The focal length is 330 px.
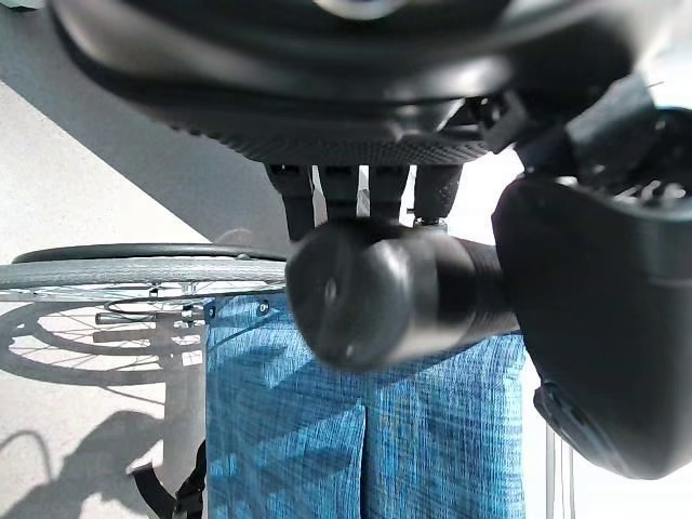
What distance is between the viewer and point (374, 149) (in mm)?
77

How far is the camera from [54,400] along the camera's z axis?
569mm

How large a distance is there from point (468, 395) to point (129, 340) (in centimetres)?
72.4

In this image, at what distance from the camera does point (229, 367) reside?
15.00 inches

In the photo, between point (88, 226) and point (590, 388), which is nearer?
point (590, 388)

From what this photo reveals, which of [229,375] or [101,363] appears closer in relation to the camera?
[229,375]

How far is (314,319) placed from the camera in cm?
8.1

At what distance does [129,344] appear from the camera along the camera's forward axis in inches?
26.29

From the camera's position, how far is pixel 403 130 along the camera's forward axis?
6.2cm

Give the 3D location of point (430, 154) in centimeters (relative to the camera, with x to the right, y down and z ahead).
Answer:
(1.7, -2.9, 8.1)

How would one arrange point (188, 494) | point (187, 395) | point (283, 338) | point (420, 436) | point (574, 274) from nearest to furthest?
point (574, 274), point (420, 436), point (283, 338), point (188, 494), point (187, 395)

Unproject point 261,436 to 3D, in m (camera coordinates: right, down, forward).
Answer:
(-0.098, 0.160, 0.317)

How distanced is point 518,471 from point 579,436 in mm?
119

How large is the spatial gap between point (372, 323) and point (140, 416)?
802mm

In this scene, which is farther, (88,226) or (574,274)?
(88,226)

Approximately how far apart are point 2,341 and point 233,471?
50.1 cm

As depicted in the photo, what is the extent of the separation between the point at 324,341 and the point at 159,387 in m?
0.790

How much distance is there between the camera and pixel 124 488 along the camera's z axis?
0.629 m

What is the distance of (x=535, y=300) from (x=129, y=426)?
0.822 metres

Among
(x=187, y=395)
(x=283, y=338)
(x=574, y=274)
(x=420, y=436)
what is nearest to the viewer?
(x=574, y=274)

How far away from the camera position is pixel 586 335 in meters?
0.061

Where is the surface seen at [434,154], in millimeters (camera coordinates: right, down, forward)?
(18, -29, 81)

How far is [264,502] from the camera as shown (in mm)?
298
